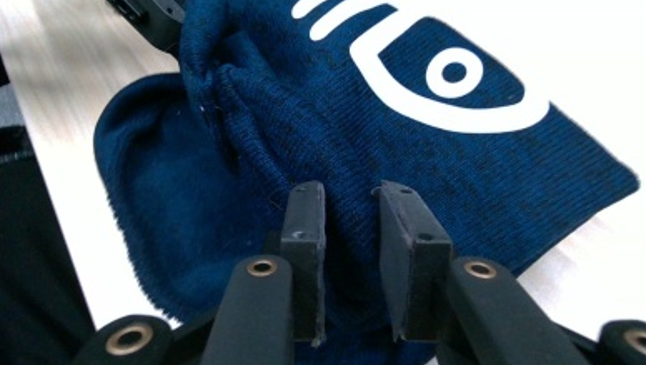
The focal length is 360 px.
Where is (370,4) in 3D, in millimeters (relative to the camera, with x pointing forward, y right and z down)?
(160, 21, -79)

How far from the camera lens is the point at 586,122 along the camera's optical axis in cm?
20.0

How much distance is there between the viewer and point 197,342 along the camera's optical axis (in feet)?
0.197

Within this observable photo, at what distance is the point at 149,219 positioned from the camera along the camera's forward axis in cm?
14.9

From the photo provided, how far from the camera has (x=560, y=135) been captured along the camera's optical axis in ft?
0.419

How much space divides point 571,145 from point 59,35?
1.142 feet

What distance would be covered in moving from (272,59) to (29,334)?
0.221 metres

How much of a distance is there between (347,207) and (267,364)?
5.6 centimetres

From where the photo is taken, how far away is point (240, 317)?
5.5cm

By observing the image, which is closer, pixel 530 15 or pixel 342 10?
pixel 342 10

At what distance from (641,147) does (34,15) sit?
1.446 feet

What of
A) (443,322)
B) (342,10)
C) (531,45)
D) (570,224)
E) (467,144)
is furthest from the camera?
(531,45)

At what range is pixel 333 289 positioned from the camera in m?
0.098

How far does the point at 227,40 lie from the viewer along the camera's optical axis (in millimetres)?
167

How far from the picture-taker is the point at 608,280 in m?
0.153

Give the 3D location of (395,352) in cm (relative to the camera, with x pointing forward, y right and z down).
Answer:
(10.0, 2.0, 4.7)

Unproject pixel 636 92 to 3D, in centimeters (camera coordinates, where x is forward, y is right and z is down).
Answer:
(21.1, 18.0, -5.2)

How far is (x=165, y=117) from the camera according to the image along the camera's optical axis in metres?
0.183

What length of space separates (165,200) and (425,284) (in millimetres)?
121

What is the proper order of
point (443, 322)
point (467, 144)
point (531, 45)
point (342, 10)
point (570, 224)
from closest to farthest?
point (443, 322) → point (570, 224) → point (467, 144) → point (342, 10) → point (531, 45)

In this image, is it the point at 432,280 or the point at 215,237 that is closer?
the point at 432,280

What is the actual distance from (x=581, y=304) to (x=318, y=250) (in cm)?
13.6

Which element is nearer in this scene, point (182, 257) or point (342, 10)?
point (182, 257)
